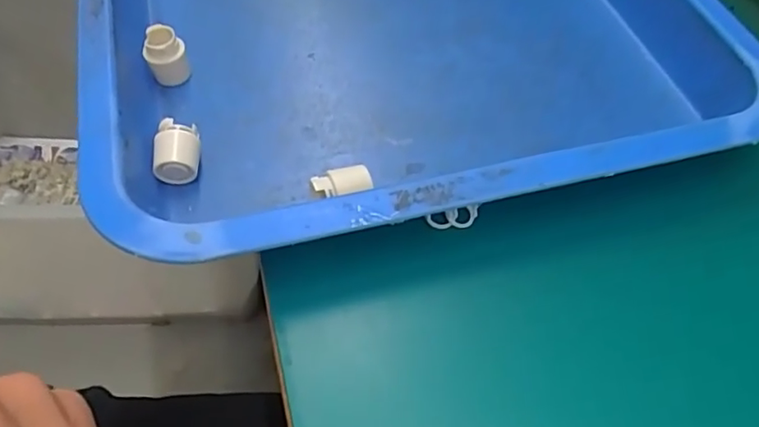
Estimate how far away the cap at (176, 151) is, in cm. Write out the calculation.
Endpoints: (173, 118), (173, 184)
Actual span ≈ 3.2 cm
Span in the image = 184 − 118 = 66 px
Focal length ≈ 580 px
Distance from the camera = focal length × actual span ÷ span in the image = 580 × 3.2 ÷ 66 = 28.1 cm
